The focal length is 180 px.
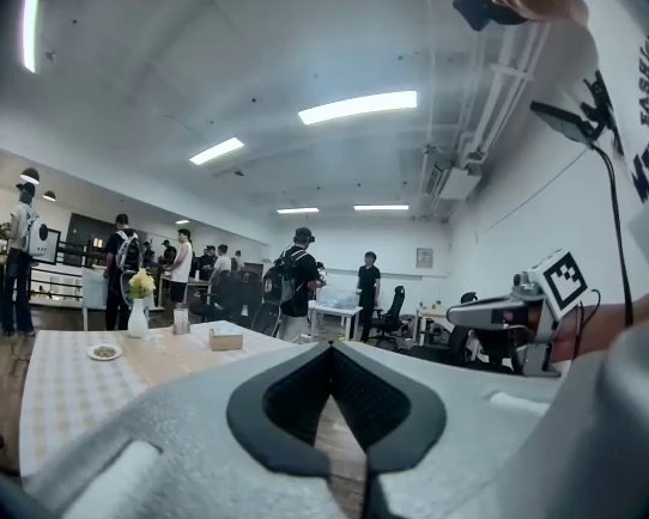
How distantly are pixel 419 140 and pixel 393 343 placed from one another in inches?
145.96

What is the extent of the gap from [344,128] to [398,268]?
3.758 m

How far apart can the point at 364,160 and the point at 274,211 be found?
364.1 cm

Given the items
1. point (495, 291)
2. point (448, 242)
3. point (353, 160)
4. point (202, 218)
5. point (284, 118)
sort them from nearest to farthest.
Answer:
point (495, 291), point (284, 118), point (353, 160), point (202, 218), point (448, 242)

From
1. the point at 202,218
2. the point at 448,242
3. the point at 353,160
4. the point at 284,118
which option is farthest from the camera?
the point at 448,242

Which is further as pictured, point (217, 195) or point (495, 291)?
point (217, 195)

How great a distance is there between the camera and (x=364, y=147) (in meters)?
2.846

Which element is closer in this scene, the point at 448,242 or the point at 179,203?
the point at 179,203

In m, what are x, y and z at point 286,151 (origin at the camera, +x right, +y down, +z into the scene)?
(-0.747, -2.094, 3.167)

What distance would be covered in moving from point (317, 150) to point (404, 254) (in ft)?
11.505

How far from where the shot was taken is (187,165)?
128.26 inches

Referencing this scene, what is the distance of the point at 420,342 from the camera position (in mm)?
2655

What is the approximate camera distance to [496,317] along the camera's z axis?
0.529ft

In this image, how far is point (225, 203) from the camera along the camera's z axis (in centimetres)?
441.6

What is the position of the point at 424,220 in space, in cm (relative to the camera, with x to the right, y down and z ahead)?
(285.1, -111.2, 468.7)

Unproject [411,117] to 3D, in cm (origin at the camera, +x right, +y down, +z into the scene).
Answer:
(121.8, -203.0, 201.3)

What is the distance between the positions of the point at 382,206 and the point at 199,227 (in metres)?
5.645

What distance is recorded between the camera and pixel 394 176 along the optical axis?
137.46 inches

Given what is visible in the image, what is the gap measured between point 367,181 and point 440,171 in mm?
1781

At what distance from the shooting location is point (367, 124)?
2351mm

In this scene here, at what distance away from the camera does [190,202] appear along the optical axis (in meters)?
3.520

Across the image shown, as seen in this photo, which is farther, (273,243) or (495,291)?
(273,243)

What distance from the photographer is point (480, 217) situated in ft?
8.305
